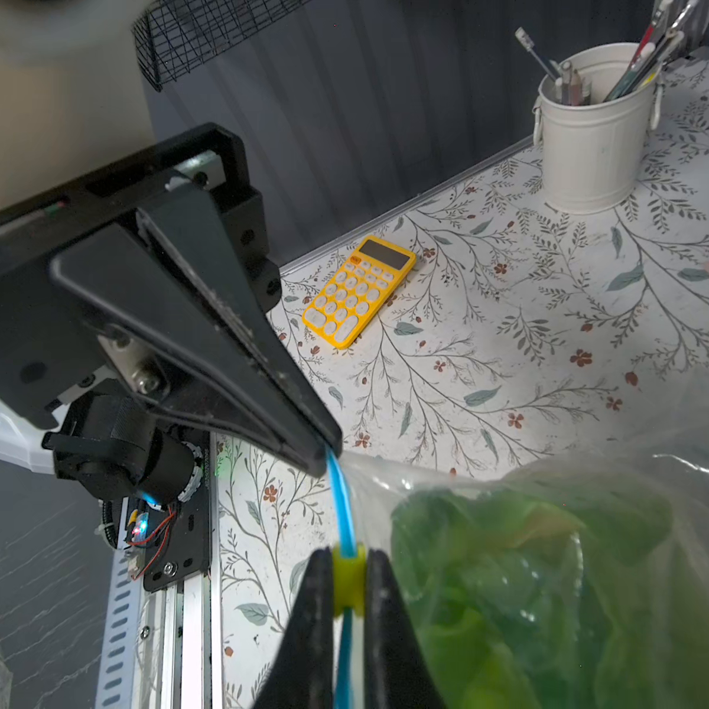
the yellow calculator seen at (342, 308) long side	14 cm
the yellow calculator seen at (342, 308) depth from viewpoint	47 cm
